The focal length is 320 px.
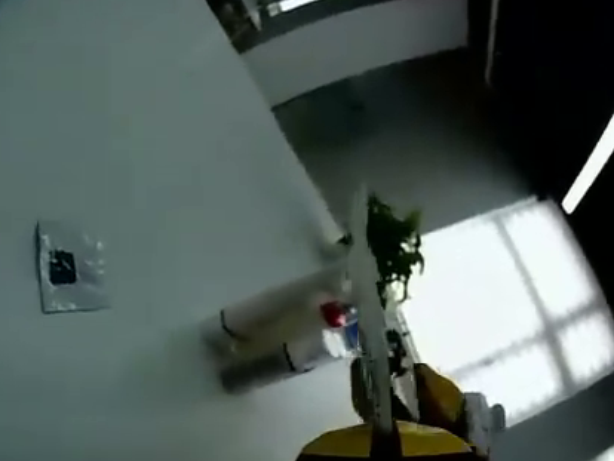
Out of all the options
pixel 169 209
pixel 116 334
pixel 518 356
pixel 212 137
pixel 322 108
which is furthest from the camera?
pixel 322 108

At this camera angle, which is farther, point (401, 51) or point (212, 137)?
point (401, 51)

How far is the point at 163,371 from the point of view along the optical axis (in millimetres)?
221

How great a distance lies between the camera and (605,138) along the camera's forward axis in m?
1.33

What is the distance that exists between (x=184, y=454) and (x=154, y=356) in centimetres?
8.1

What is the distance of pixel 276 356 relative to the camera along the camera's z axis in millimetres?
273

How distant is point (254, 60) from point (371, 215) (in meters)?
2.08

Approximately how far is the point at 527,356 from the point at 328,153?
101.62 inches

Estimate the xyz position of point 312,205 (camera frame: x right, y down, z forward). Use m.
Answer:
(0.020, -0.102, 1.281)

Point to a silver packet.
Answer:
(68, 264)

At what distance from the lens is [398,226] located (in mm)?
1098

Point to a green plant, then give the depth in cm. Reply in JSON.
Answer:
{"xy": [395, 243], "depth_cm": 109.1}

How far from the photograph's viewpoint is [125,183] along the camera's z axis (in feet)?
0.90

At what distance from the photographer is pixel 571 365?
1618 mm

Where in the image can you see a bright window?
[524, 295]

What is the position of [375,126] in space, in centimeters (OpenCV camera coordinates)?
(65.4, -108.3, 306.2)

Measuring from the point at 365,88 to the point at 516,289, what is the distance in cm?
264.8

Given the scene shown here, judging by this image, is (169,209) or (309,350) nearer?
(309,350)

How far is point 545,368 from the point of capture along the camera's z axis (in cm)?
170.6

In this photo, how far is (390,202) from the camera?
2.71m
